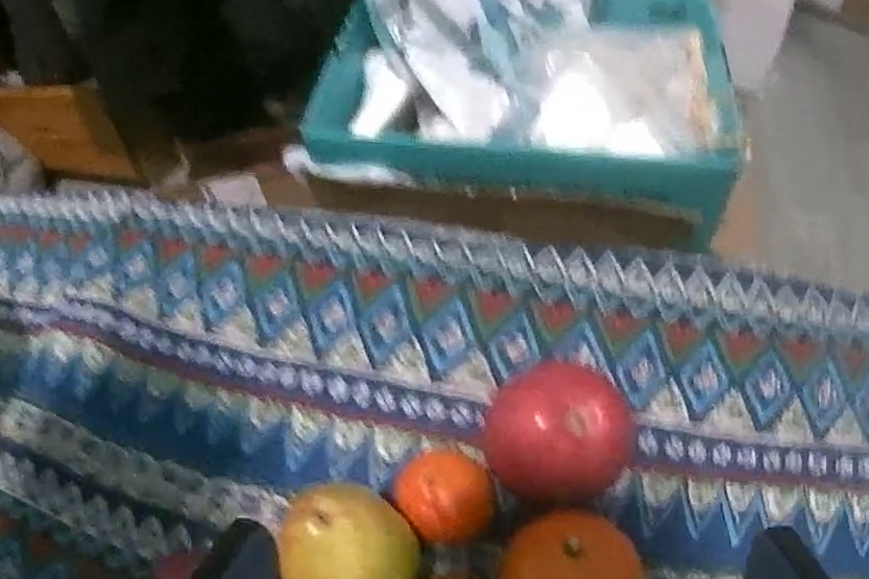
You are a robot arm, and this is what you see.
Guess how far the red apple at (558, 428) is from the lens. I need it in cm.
28.1cm
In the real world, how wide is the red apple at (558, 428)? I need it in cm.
7.1cm
